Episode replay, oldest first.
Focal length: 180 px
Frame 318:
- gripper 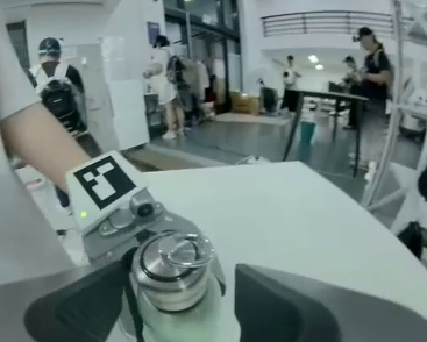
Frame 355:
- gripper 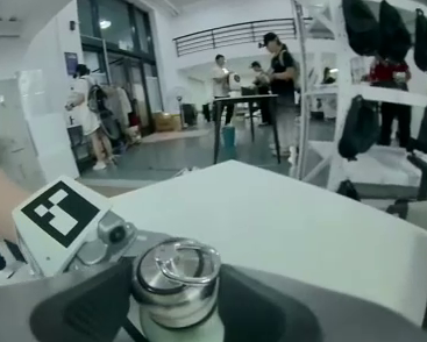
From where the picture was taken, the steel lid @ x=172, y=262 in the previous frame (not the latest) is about 0.1 metres away.
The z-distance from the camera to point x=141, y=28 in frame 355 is 4.3 metres.
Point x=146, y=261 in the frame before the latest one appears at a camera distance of 0.1 metres.
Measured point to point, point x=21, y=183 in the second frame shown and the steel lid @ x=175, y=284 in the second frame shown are 2.6 metres apart.
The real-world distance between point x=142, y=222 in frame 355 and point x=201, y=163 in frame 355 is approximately 1.8 metres.
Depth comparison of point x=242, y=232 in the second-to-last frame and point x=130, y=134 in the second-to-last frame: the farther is point x=130, y=134 in the second-to-last frame.
